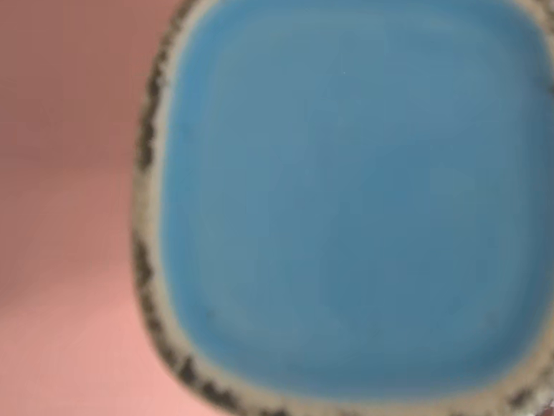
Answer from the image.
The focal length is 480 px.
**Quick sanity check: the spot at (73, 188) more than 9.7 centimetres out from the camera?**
yes

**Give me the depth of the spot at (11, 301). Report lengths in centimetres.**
19.0 centimetres

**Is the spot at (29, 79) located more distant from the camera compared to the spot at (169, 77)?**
yes

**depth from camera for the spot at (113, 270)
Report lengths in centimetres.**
20.3 centimetres

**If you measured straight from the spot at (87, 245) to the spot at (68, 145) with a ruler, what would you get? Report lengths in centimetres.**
3.7 centimetres

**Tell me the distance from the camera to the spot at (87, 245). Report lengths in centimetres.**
20.0 centimetres

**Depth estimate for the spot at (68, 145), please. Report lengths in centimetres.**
20.1 centimetres

